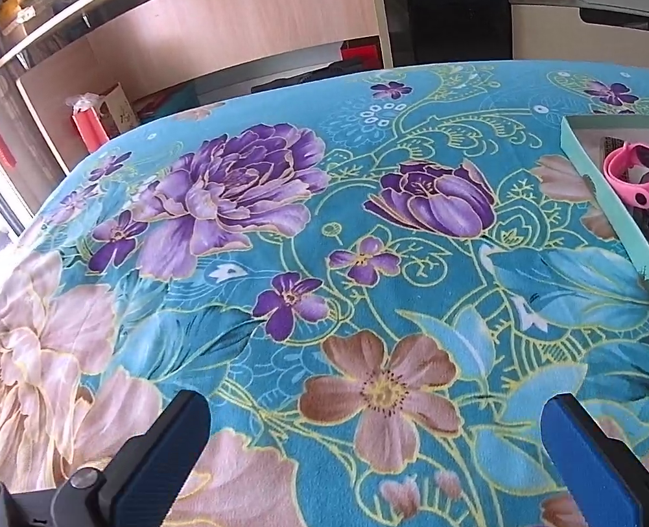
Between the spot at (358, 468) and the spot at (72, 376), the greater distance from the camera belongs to the spot at (72, 376).
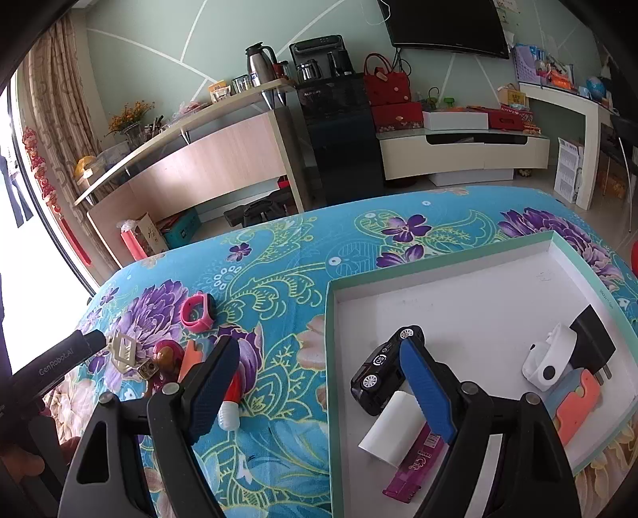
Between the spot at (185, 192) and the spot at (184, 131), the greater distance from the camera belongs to the spot at (185, 192).
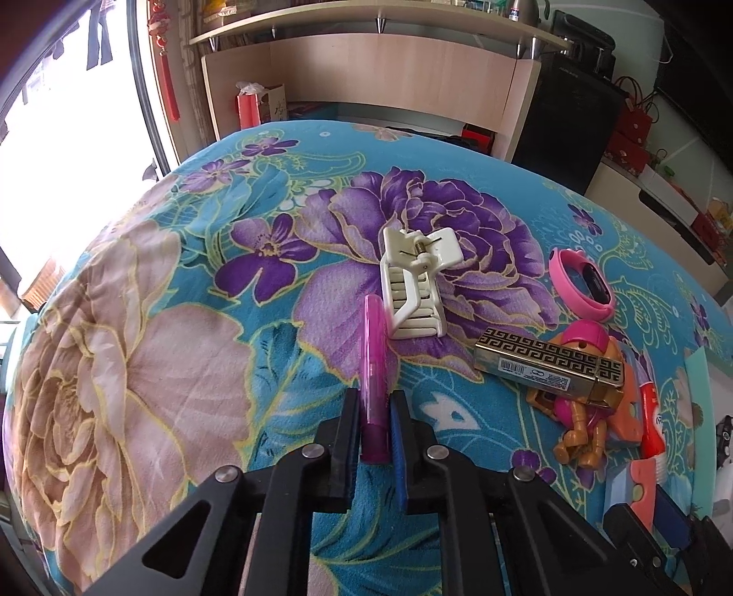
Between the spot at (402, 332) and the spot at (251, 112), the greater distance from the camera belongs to the spot at (251, 112).
